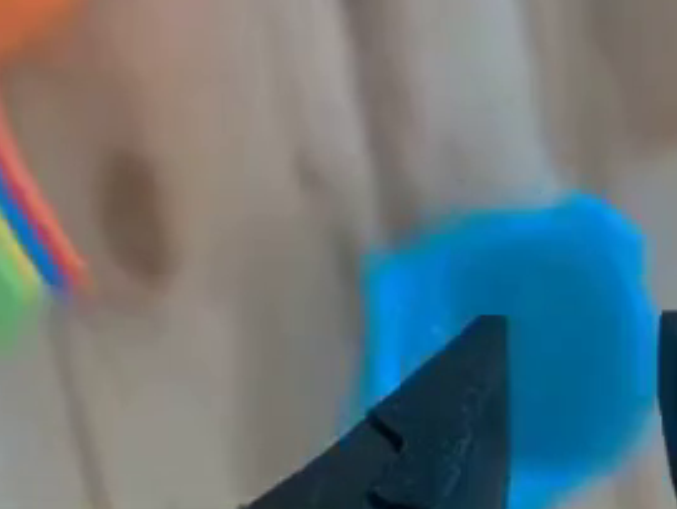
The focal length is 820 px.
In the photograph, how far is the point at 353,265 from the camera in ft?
0.693

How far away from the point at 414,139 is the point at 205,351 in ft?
0.257

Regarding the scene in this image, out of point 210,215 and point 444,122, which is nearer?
point 444,122

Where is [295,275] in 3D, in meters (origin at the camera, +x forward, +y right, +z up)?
(0.216, -0.010, -0.005)

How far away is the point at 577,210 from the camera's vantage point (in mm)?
191

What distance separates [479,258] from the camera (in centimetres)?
19.1

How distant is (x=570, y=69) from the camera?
189 millimetres

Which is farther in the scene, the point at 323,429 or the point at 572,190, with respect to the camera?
the point at 323,429

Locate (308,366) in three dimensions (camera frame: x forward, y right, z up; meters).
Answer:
(0.219, -0.007, -0.029)

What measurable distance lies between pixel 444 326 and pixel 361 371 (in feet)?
0.100

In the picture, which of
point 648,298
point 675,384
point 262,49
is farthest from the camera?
point 262,49

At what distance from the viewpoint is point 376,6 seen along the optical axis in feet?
0.658

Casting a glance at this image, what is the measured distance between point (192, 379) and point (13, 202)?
73 mm

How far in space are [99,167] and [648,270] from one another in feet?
0.469

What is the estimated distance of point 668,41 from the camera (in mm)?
181

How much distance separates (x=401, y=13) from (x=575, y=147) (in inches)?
2.12

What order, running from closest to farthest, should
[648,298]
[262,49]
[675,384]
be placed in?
[675,384] → [648,298] → [262,49]

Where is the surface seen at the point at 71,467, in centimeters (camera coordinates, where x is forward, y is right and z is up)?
(24.2, -6.9, -5.7)

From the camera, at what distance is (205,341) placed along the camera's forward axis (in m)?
0.226

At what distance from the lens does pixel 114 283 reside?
9.08 inches

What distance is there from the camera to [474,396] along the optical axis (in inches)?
3.06

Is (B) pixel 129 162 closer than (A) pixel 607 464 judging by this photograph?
No

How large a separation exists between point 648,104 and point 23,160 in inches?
6.36
